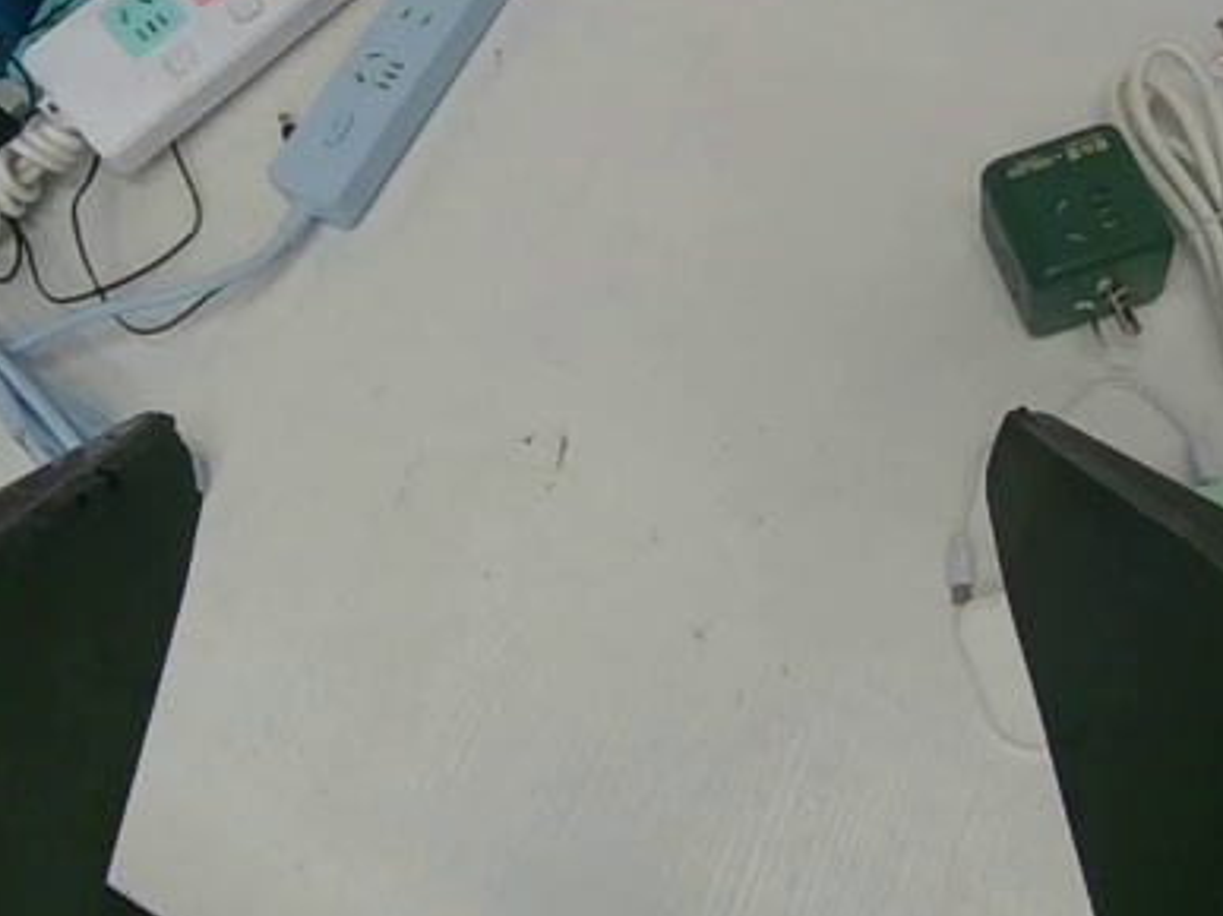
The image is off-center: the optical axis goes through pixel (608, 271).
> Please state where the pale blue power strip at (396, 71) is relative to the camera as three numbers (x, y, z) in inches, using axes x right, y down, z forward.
(-4.0, -3.8, 25.7)
